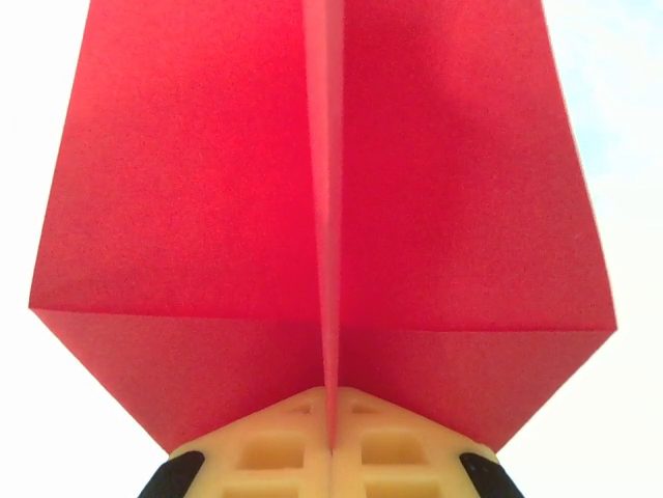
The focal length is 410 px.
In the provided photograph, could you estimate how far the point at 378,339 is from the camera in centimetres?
6.5

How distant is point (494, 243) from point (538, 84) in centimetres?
3.3

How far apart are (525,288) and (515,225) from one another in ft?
0.035

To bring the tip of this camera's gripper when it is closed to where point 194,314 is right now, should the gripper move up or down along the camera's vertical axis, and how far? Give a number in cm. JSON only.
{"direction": "up", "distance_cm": 2.6}

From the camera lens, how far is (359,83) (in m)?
0.074

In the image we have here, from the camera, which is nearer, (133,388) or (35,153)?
(133,388)

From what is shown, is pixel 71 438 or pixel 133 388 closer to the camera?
pixel 133 388

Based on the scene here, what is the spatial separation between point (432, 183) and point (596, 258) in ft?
0.097

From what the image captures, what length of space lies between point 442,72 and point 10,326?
0.605 ft

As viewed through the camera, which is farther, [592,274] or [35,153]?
[35,153]

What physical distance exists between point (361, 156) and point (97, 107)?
0.048 m

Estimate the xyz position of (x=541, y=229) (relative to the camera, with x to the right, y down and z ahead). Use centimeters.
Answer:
(3.5, -0.4, 6.8)

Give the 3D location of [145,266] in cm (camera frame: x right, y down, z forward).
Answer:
(-3.0, 0.2, 6.4)

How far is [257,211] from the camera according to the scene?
67 millimetres

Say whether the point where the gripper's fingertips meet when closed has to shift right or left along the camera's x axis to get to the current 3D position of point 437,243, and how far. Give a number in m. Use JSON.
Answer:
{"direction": "right", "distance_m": 0.017}

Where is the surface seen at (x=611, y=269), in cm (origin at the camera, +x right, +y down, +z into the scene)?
(12.1, 0.7, 17.4)

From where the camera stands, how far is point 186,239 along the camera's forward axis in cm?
6.6

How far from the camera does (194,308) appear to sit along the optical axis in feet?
0.206

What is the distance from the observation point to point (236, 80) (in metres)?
0.074

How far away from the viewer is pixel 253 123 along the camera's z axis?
72 millimetres

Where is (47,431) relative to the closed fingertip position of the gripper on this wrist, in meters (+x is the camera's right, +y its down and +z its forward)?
(-0.118, 0.038, 0.072)

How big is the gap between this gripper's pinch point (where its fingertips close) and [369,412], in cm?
2.0

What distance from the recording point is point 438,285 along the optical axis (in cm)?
6.5

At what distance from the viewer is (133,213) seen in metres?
0.067
